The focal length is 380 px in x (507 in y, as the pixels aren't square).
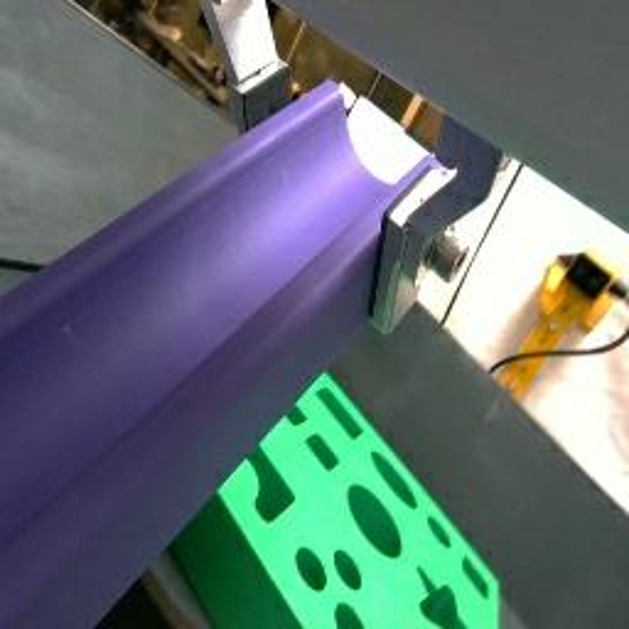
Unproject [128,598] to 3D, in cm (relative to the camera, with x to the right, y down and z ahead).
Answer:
(-7.1, 8.5, 15.2)

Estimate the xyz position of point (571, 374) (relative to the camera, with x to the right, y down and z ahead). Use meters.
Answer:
(0.374, 0.064, 0.538)

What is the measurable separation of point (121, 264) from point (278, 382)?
0.05 meters

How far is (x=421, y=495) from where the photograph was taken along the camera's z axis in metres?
0.38

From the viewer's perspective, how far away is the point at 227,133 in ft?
1.85

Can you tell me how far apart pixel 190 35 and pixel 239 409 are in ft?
13.56

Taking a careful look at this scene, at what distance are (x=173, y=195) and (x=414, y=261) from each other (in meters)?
0.07

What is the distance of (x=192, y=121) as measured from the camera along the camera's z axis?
19.89 inches

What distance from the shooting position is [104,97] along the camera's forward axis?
395mm

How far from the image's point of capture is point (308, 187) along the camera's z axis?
14.2 cm

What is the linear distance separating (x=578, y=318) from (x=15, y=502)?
59.0 cm

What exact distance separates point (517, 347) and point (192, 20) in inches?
152.50

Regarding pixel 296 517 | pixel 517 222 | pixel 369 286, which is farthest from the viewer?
pixel 517 222

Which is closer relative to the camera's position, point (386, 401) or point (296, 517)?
point (296, 517)

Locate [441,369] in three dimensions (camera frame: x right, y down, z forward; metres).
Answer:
(0.182, 0.057, 0.520)

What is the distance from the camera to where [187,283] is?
4.57 inches

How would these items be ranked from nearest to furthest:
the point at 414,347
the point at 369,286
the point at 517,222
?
the point at 369,286, the point at 414,347, the point at 517,222

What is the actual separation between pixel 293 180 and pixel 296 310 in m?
0.05

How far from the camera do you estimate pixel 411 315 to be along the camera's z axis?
1.792 feet

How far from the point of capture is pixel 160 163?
0.45 metres

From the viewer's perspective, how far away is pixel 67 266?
0.336ft

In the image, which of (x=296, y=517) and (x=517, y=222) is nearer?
(x=296, y=517)

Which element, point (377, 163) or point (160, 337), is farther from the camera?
point (377, 163)
